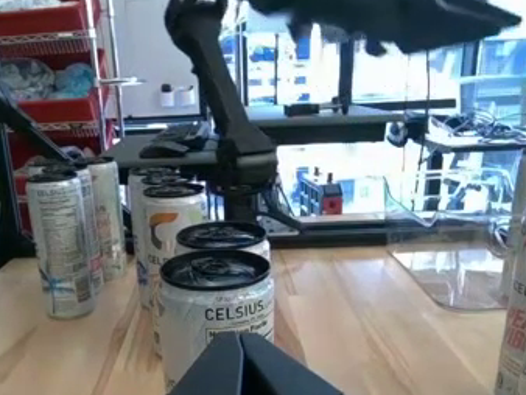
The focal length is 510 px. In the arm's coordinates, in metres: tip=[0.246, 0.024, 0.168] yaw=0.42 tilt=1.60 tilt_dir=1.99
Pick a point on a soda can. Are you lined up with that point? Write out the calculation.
Soda can: at (53, 185)
Spot straight below the gripper: below the image
Gap right in the image ≈ -0.160 m
Gap up in the image ≈ 0.415 m
Image right, in the arm's axes = (cos(yaw), sin(yaw)) = (cos(0.42), sin(0.42)) = (0.913, 0.408)
Image up, in the arm's axes = (-sin(yaw), cos(yaw)) = (-0.408, 0.913)
Move = gap right × image right + gap up × image up = -0.160 × (0.913, 0.408) + 0.415 × (-0.408, 0.913) = (-0.315, 0.314) m
Target = tip + move = (0.246, 0.024) + (-0.315, 0.314) = (-0.069, 0.338) m
Length of the move = √((-0.315)² + 0.314²) = 0.445 m
Lined up (within 0.02 m)? 0.445 ≥ 0.02, so no
